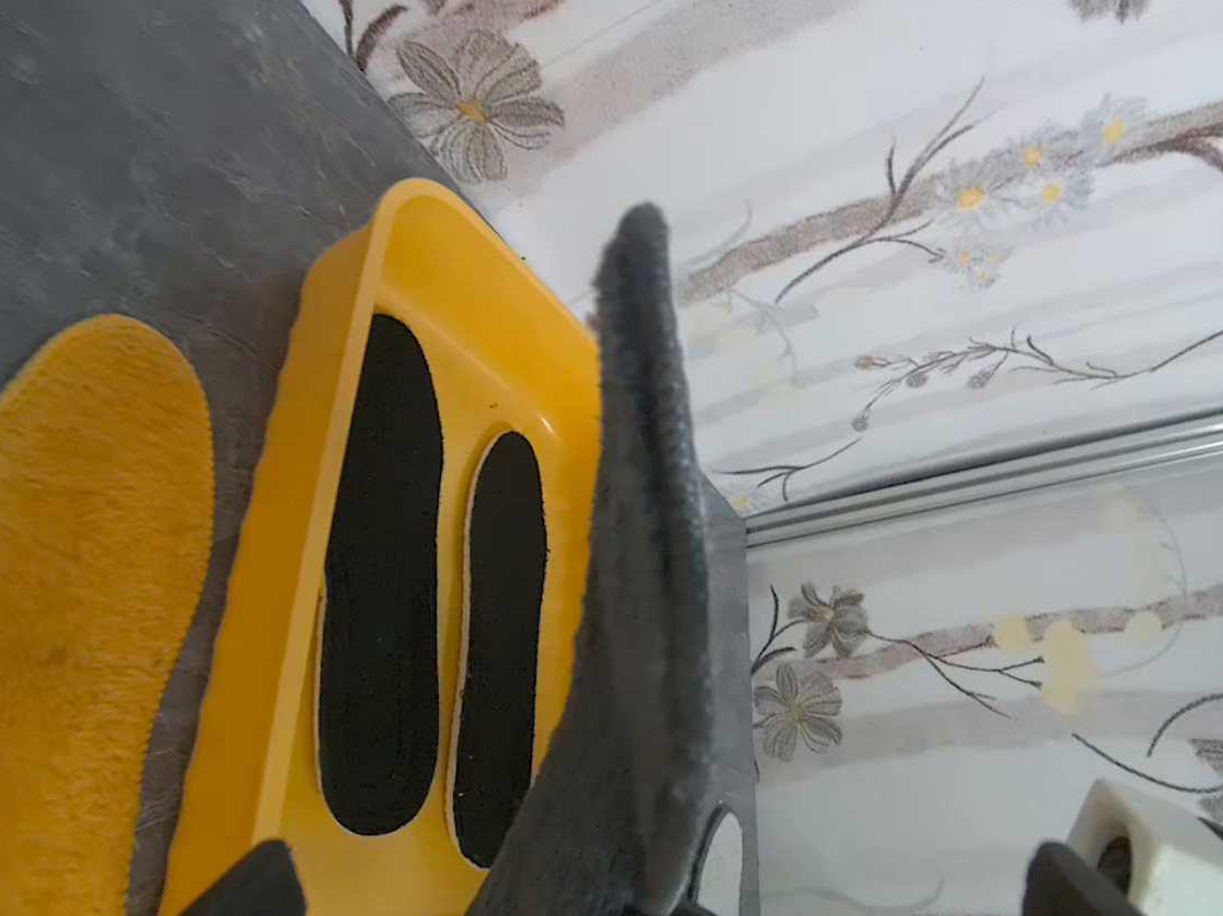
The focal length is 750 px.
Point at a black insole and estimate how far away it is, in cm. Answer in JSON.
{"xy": [381, 543], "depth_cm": 34.8}
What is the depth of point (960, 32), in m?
0.462
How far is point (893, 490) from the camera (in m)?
0.890
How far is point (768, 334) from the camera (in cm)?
68.3
